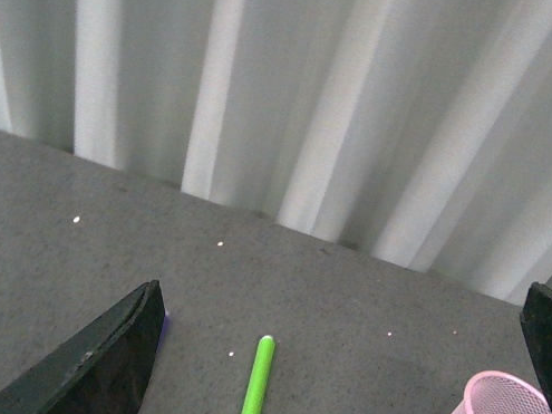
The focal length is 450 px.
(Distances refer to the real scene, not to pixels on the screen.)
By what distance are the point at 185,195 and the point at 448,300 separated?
0.39 metres

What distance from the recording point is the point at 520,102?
19.19 inches

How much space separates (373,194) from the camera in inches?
24.61

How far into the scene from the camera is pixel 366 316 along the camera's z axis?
525 millimetres

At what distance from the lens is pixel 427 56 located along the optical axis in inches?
19.93

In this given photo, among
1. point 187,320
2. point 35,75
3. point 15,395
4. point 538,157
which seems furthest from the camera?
point 35,75

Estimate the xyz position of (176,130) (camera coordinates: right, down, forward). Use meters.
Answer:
(-0.139, -0.108, 0.633)

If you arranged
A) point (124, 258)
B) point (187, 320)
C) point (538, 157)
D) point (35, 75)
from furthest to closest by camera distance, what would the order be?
point (35, 75) → point (538, 157) → point (124, 258) → point (187, 320)

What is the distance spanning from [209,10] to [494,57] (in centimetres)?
32.4

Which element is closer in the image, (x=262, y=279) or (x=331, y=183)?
(x=262, y=279)

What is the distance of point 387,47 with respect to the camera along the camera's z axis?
0.48 metres

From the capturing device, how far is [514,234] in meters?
0.60

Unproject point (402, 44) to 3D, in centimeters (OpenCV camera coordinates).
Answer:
(13.8, -17.8, 48.0)

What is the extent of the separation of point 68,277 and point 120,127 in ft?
0.77

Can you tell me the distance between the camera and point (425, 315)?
0.55 m

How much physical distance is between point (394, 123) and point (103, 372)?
527 millimetres

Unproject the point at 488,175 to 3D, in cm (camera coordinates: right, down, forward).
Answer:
(27.6, -4.0, 56.2)

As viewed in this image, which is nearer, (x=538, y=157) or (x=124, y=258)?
(x=124, y=258)

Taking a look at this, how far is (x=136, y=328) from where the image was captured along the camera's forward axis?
8.6cm

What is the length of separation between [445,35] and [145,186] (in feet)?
1.40

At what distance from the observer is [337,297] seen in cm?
53.9

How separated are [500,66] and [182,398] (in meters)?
0.46
